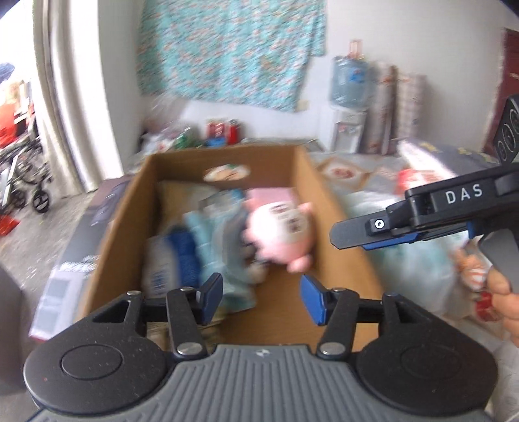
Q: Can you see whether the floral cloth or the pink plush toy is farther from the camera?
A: floral cloth
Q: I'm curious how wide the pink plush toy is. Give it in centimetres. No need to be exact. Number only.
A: 10
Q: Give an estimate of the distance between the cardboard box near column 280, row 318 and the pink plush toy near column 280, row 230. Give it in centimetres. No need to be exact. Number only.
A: 12
